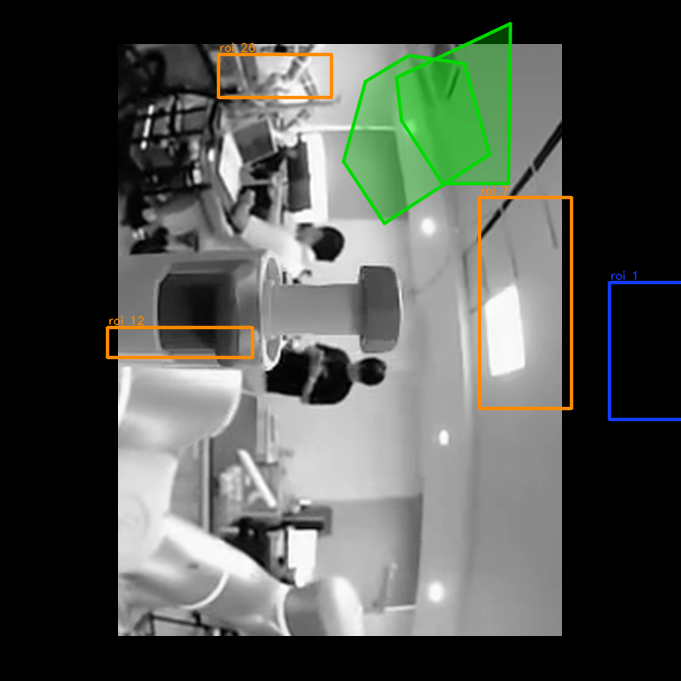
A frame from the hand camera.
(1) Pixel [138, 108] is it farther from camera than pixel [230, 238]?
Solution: no
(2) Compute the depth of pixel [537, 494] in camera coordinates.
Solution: about 2.52 m
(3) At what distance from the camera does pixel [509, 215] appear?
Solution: about 2.85 m
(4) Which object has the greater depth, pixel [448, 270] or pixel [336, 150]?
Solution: pixel [336, 150]
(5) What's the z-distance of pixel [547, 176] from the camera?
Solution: about 2.22 m
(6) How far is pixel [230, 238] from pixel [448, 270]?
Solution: about 2.44 m
